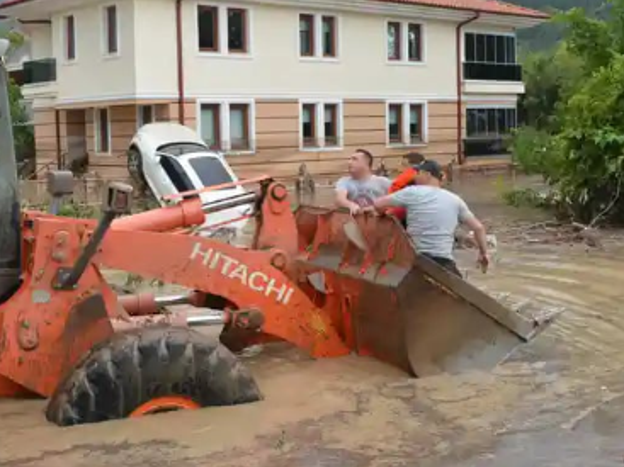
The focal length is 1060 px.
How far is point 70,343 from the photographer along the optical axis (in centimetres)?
683

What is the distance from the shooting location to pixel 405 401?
7410mm

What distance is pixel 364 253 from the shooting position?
26.9 ft

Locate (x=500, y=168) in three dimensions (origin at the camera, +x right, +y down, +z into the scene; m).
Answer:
(6.63, -2.27, 37.01)

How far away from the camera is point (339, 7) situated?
31534 millimetres

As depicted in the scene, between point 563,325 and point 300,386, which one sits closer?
point 300,386

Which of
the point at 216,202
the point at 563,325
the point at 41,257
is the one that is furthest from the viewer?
the point at 563,325

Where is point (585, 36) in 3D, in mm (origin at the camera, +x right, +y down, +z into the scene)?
(5266, -3794, 20167)

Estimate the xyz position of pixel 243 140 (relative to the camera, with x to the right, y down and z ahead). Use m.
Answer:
(-1.92, -2.65, 30.06)

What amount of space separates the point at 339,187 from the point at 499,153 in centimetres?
2918

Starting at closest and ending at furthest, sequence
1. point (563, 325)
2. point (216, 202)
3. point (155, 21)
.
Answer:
point (216, 202) → point (563, 325) → point (155, 21)

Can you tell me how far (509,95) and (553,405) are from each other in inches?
1275

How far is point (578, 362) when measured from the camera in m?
8.83

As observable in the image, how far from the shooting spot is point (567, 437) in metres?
6.78

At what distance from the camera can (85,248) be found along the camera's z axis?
22.2 ft

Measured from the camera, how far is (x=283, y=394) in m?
7.55

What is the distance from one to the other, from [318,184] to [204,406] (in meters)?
24.5

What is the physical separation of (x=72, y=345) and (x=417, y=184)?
3412 mm

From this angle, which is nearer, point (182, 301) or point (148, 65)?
point (182, 301)

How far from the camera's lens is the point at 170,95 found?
28.0m

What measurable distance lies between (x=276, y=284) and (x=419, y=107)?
28.1m

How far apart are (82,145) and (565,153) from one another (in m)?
17.7

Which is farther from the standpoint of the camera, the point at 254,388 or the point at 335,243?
the point at 335,243
